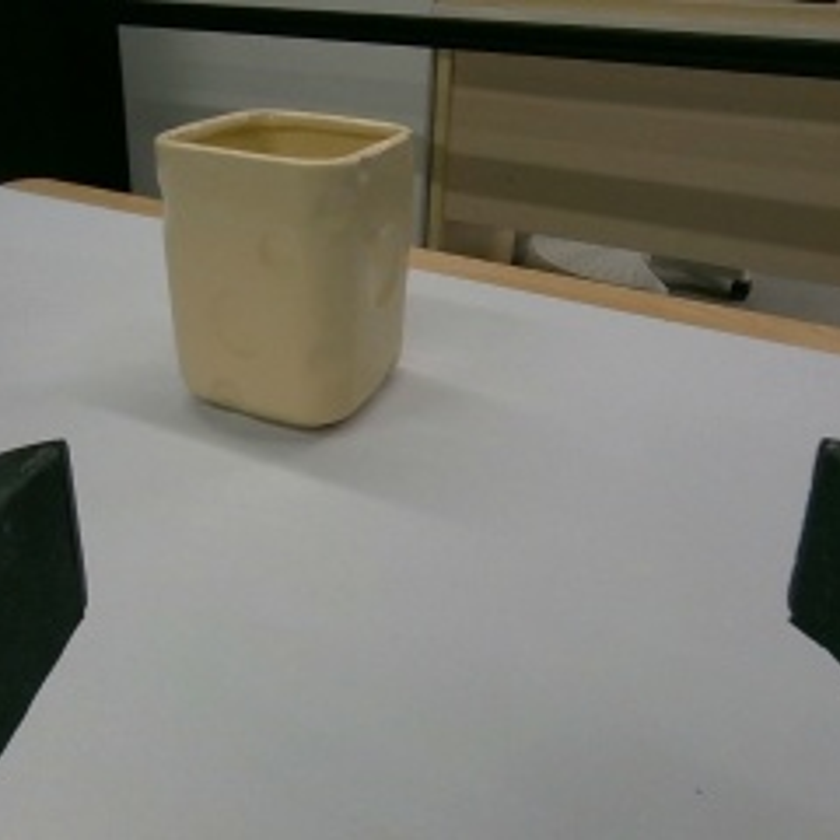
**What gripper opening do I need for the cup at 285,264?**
~9.7 centimeters

